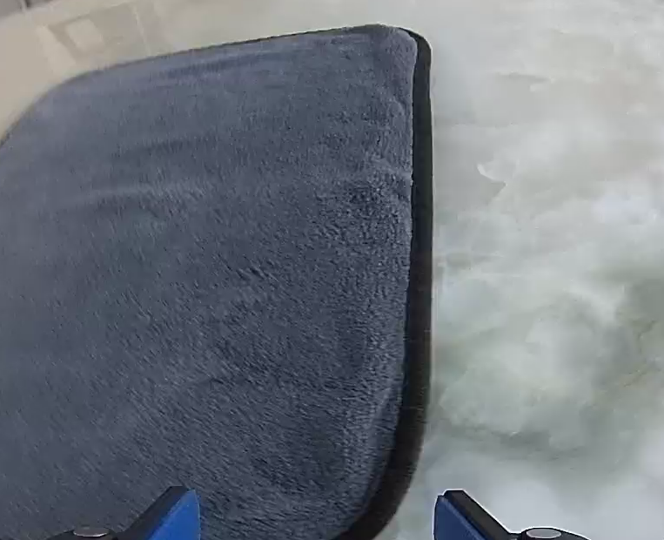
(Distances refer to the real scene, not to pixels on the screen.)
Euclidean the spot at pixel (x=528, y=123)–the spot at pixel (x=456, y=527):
0.251 metres
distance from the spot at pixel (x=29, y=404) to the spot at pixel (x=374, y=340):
0.134 metres
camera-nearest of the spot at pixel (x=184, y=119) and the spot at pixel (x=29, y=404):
the spot at pixel (x=29, y=404)
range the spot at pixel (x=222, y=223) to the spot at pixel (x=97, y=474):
0.129 metres
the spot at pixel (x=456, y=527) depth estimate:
0.115 metres
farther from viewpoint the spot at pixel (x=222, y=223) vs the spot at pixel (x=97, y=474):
the spot at pixel (x=222, y=223)
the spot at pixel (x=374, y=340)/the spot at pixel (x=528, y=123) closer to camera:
the spot at pixel (x=374, y=340)
